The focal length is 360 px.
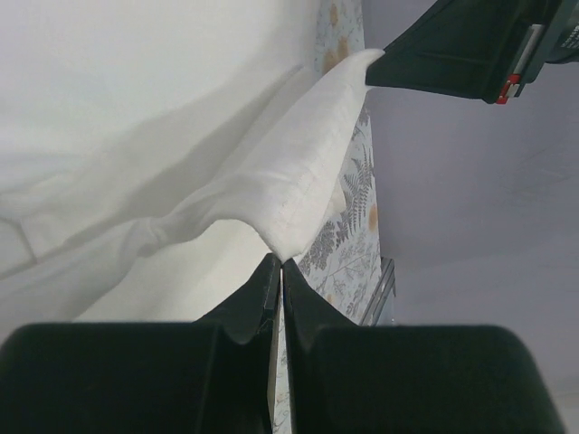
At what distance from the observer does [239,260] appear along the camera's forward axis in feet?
0.82

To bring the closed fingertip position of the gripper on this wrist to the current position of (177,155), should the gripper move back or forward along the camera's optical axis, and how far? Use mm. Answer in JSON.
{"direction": "forward", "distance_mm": 46}

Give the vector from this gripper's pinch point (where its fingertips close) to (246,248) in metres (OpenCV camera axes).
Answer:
(-0.024, 0.002, 0.107)

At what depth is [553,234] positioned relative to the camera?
473 mm

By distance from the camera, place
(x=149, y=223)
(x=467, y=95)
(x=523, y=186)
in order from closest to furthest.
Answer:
(x=149, y=223)
(x=467, y=95)
(x=523, y=186)

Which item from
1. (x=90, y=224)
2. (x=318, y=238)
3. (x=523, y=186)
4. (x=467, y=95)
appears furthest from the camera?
(x=523, y=186)

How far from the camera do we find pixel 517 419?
2.8cm

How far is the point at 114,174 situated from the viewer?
16.3cm

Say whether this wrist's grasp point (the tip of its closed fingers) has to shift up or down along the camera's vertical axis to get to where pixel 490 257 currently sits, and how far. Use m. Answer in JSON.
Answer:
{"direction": "down", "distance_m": 0.038}

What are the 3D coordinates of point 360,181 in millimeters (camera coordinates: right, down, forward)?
(102, -51, 462)

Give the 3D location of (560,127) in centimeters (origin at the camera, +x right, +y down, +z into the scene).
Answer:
(32.1, -10.7, 40.5)

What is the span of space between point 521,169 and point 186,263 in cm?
44.3

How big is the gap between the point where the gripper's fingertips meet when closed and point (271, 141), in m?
0.06

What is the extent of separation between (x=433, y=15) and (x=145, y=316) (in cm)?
25.2

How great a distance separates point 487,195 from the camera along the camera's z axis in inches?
19.08

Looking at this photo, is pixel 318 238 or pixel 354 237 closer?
pixel 318 238

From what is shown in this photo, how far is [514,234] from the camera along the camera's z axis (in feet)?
1.63

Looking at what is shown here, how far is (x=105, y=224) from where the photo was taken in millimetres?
161

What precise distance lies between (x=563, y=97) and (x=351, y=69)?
1.018 ft

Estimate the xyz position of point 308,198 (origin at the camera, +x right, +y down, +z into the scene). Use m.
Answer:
(0.011, -0.009, 0.152)

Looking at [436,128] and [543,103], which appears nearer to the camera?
[543,103]

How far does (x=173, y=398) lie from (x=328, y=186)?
143 mm

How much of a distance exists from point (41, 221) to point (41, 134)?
0.110 feet

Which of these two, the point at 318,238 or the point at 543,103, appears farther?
the point at 543,103

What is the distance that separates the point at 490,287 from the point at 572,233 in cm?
14.5

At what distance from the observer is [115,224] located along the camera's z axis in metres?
0.17

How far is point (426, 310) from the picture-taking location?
65.9 cm
